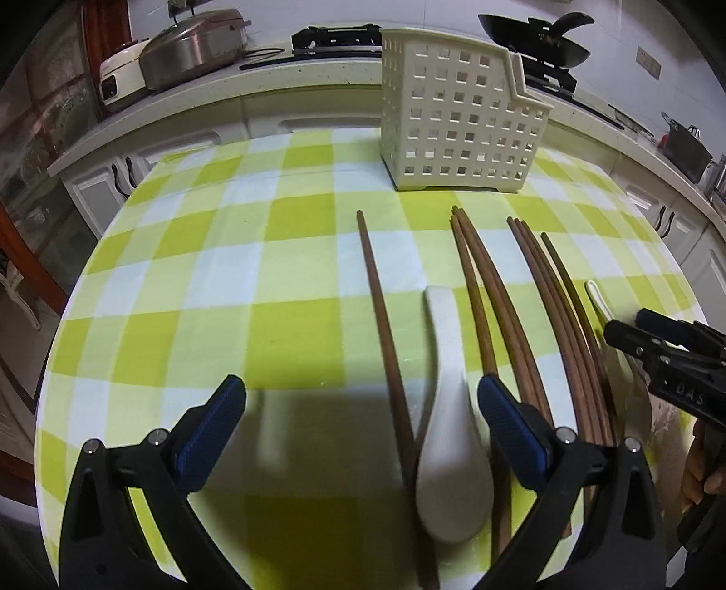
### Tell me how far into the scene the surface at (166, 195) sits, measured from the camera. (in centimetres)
about 26.0 cm

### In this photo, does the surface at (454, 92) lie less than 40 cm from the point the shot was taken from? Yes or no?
yes

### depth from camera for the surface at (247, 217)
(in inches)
about 8.8 in

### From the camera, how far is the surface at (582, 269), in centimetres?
about 19.2 cm

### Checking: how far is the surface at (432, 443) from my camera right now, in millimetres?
about 112 mm

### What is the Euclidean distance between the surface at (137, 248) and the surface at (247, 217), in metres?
about 0.125 m

